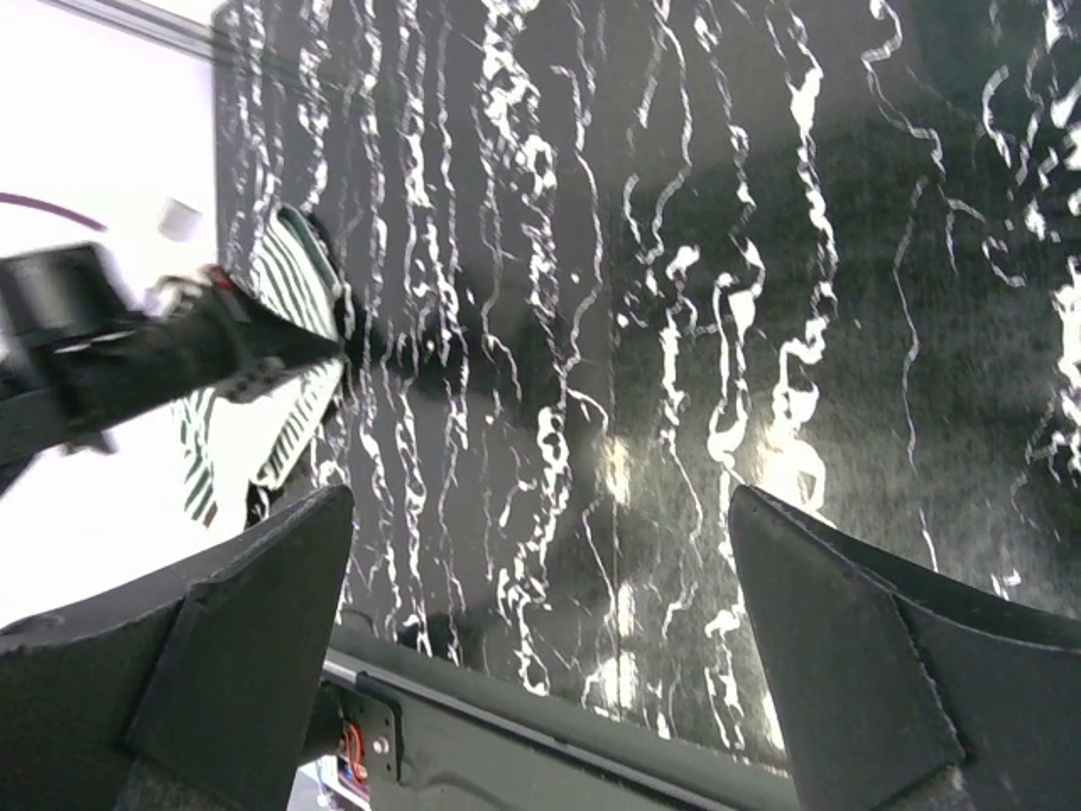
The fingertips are 235 mm off the table.
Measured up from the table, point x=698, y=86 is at 0 mm.
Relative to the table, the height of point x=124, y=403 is 205 mm.
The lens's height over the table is 345 mm.
